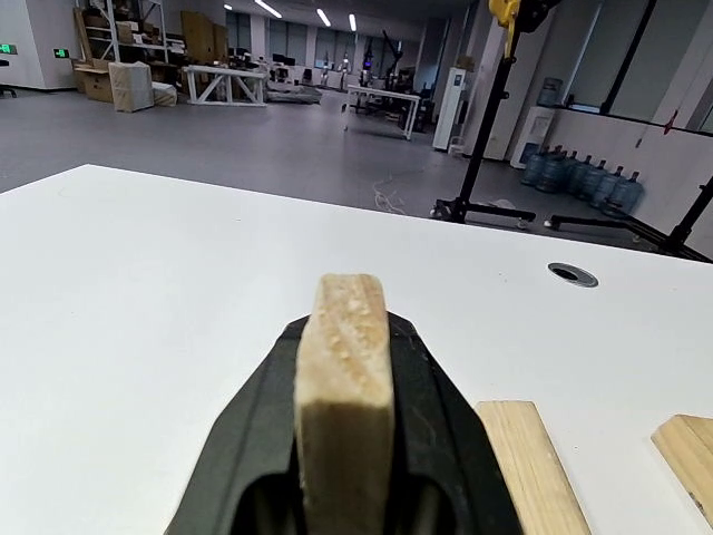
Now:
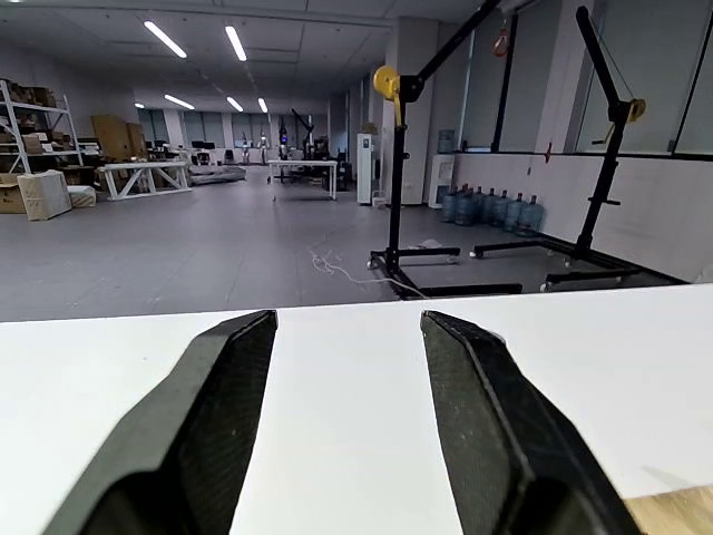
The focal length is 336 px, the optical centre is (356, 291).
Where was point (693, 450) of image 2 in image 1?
out of view
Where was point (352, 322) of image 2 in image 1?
[438, 235]
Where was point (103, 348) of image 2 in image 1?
[201, 204]
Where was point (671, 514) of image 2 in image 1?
out of view
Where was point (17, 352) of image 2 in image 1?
[123, 192]
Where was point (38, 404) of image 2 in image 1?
[145, 233]
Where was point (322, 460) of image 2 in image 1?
hidden
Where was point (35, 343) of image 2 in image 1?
[139, 188]
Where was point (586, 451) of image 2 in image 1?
on the gripper
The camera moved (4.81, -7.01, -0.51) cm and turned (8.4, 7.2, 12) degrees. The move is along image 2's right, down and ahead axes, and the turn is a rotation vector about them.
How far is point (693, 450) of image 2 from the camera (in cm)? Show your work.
Match in image 1: out of view, so can't triangulate
Depth by eye: about 29.2 cm
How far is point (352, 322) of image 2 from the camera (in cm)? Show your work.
Match in image 1: (438, 235)
Lens distortion: small
With the camera's turn undone = (438, 235) rotated by (-8.4, -7.2, -12) degrees = (386, 274)
Parallax in y = 274 - 322 = -48 px
Pixels from centre = 274 - 291 = -17 px
Depth = (focal length * move down - pixels from centre * move ahead) / parallax = (336 * (-7.01) - (-17) * (-0.51)) / (-48) = (-2355.36 - 8.67) / (-48) = -2364.03 / (-48) = 49.3 cm
